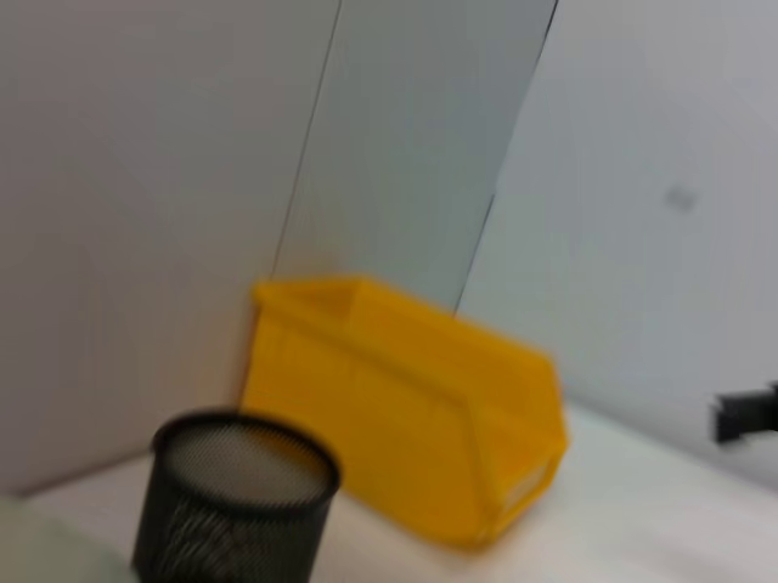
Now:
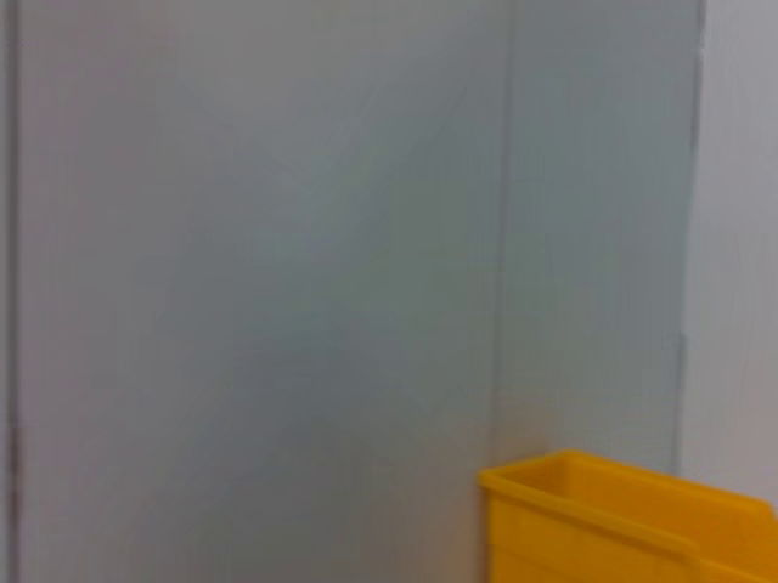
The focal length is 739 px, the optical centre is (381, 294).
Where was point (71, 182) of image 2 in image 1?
out of view
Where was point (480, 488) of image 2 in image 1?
[255, 300]
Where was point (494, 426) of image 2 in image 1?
[281, 232]
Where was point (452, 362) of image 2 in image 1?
[244, 142]
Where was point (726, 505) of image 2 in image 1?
[507, 353]
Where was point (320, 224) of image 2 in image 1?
out of view
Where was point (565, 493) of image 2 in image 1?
[345, 319]
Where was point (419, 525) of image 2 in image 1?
[168, 331]
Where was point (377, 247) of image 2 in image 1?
out of view
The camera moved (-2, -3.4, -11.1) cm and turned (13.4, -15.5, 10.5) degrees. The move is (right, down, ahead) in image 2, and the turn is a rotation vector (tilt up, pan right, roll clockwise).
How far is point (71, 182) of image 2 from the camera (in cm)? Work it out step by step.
In image 1: out of view, so can't triangulate
Depth ≈ 38.7 cm
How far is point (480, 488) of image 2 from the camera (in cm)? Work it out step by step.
In image 1: (255, 300)
Lens distortion: small
Without the rotation = (255, 300) rotated by (-13.4, 15.5, -10.5) degrees = (475, 481)
Parallax in y = 481 - 488 = -7 px, too small to triangulate
Depth ≈ 63.1 cm
